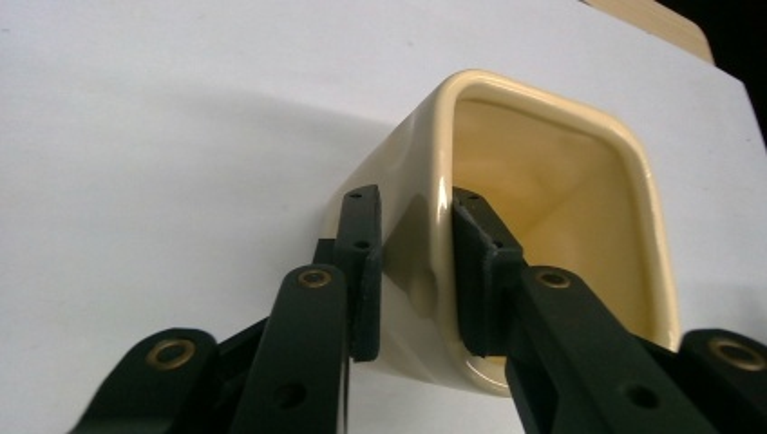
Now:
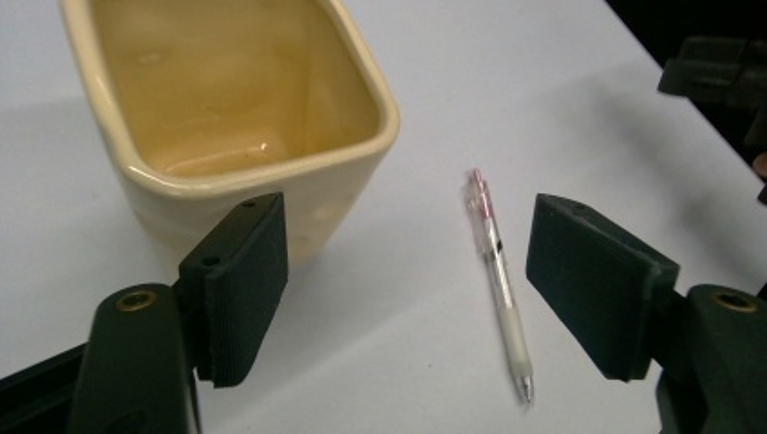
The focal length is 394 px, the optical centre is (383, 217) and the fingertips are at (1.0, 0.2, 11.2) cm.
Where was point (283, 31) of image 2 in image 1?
[556, 164]
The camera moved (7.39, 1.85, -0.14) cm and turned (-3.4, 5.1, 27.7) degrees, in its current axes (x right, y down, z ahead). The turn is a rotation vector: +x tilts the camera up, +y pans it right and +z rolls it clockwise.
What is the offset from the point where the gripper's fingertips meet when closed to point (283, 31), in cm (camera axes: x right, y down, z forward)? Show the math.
In image 1: (556, 164)
Lens distortion: small
Corrected for the turn = (556, 164) rotated by (3.4, -5.1, -27.7) degrees = (471, 77)
Parallax in x = 471 - 283 = 188 px
Pixels from centre = 471 - 383 = 88 px
Depth = (focal length * move right - pixels from centre * move ahead) / parallax = (394 * 7.39 - 88 * (-0.14)) / 188 = (2911.66 - (-12.32)) / 188 = 2923.98 / 188 = 15.6 cm
Right of the camera = (x - centre x) * depth / focal length = (283 - 383) * 15.6 / 394 = -4.0 cm
Down from the camera = (y - centre y) * depth / focal length = (31 - 217) * 15.6 / 394 = -7.4 cm
Offset = (right, down, depth) - fingertips = (-4.0, -7.4, 15.6) - (1.0, 0.2, 11.2) = (-5.0, -7.6, 4.4) cm
Between the fingers? no
